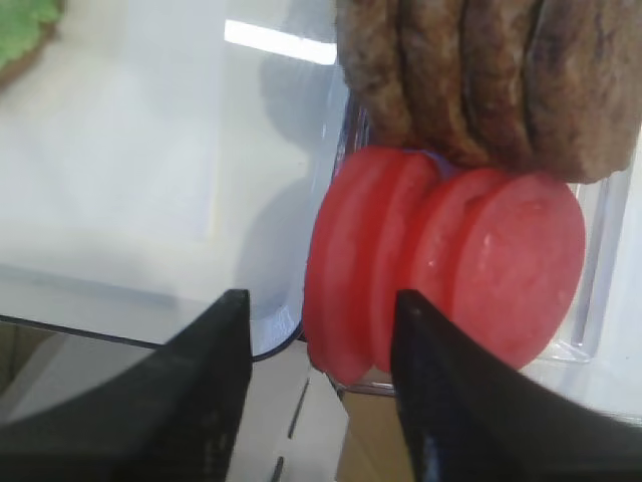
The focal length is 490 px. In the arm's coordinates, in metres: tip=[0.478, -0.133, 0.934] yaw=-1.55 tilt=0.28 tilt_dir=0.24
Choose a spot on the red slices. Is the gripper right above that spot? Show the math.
Red slices: pixel (451, 261)
Where the gripper would land: (327, 297)
Error right in the image: about 0.044 m
Error up in the image: about 0.007 m
Image right, in the arm's axes = (cos(yaw), sin(yaw)) = (cos(-1.55), sin(-1.55)) = (0.021, -1.000)
Image up, in the arm's axes = (-sin(yaw), cos(yaw)) = (1.000, 0.021)
Move = error right * image right + error up * image up = 0.044 * (0.021, -1.000) + 0.007 * (1.000, 0.021) = (0.008, -0.044) m
Target = tip + move = (0.478, -0.133) + (0.008, -0.044) = (0.486, -0.177) m
Length of the move = sqrt(0.008^2 + (-0.044)^2) = 0.045 m
Lined up (within 0.02 m)? 0.045 >= 0.02, so no
